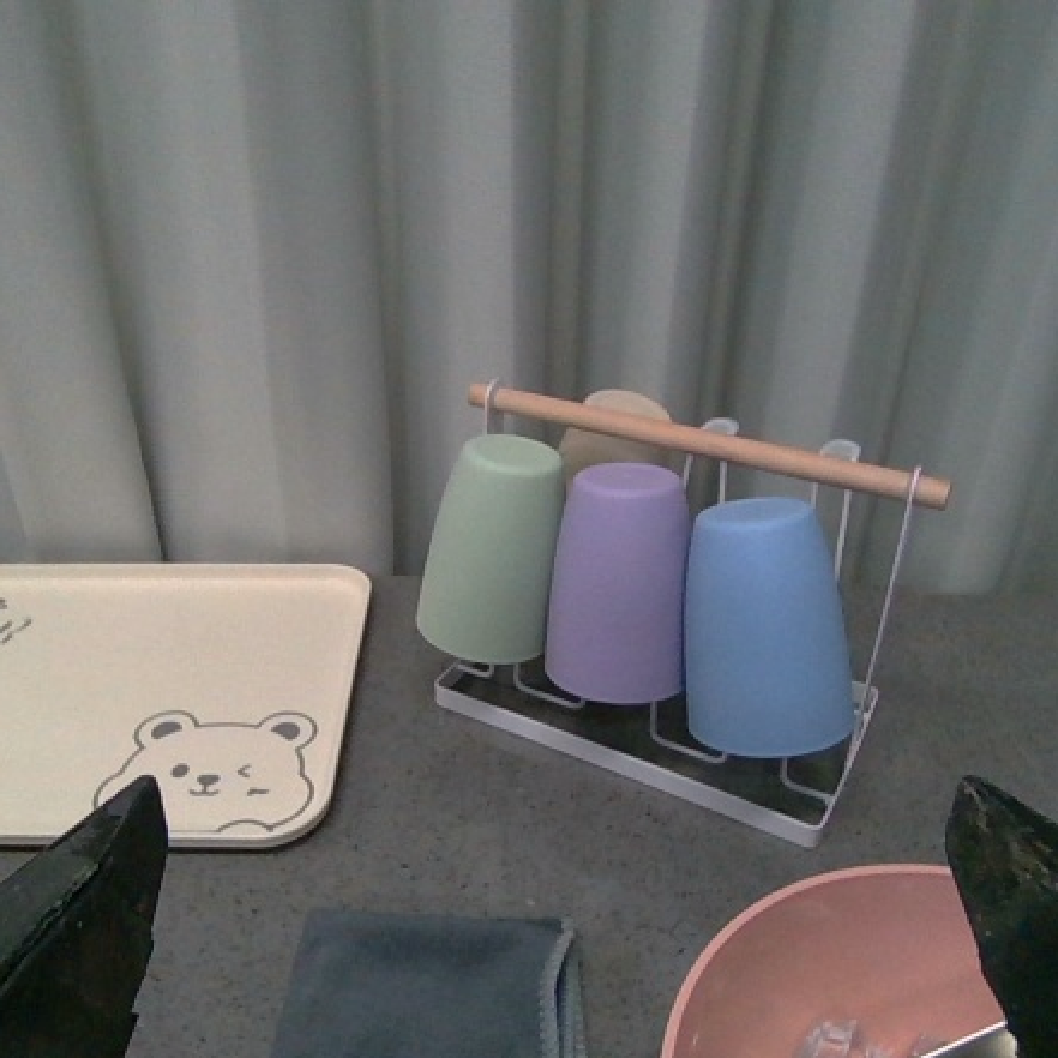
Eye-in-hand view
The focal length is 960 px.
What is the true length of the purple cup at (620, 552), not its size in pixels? 12 cm.
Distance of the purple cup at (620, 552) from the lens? 45 cm.
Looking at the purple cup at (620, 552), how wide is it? 6 cm.
